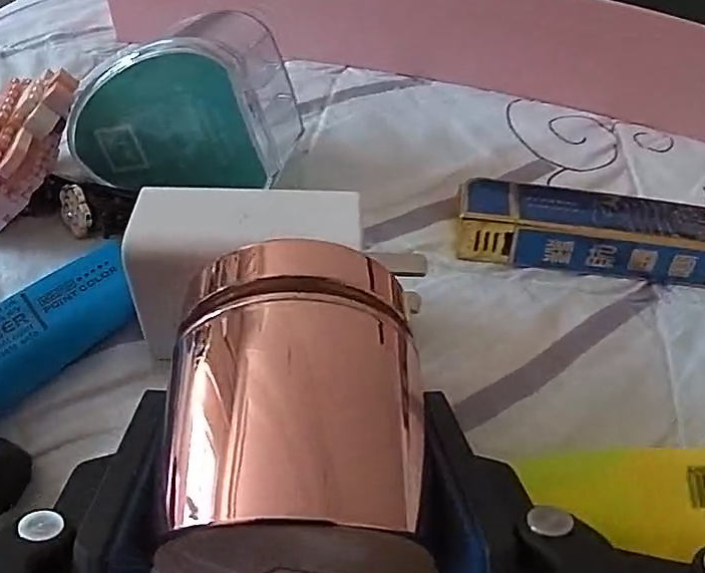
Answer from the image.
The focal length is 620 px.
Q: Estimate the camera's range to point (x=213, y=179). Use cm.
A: 17.0 cm
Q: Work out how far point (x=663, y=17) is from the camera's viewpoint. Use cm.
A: 18.2 cm
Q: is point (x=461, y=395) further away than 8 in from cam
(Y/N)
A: N
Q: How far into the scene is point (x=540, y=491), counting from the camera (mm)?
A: 109 mm
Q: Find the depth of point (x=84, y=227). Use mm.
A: 167 mm
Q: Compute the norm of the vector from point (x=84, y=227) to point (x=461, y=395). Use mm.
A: 114 mm
